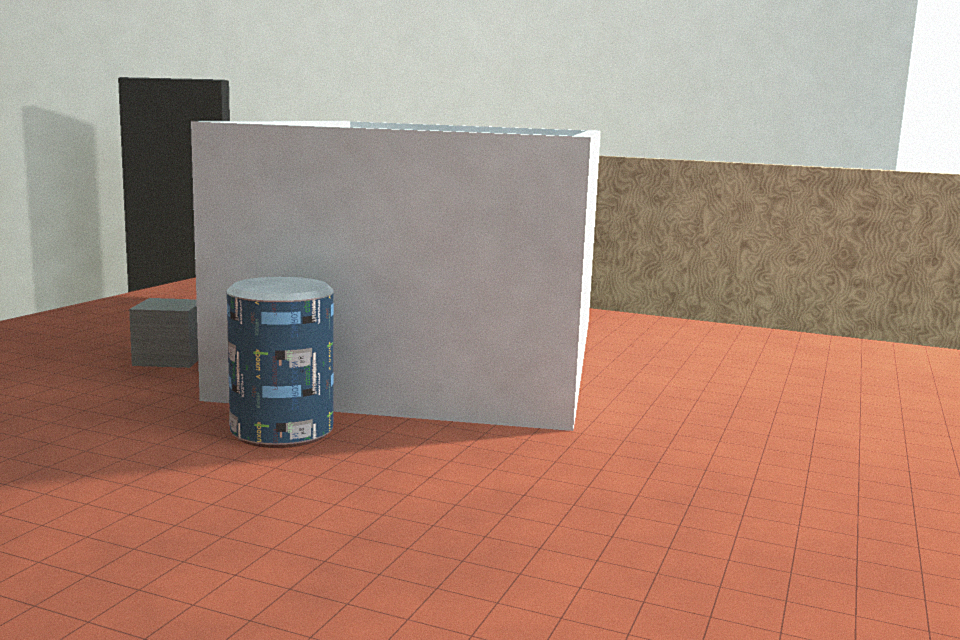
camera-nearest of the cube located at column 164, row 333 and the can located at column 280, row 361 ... the can
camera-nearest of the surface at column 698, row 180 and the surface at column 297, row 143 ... the surface at column 297, row 143
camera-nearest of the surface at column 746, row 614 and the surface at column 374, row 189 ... the surface at column 746, row 614
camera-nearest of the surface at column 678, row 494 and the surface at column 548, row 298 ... the surface at column 678, row 494
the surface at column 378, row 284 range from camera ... 70.5 centimetres
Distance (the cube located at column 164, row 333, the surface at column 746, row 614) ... 57.7 centimetres
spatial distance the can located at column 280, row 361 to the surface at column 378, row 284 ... 10.9 centimetres
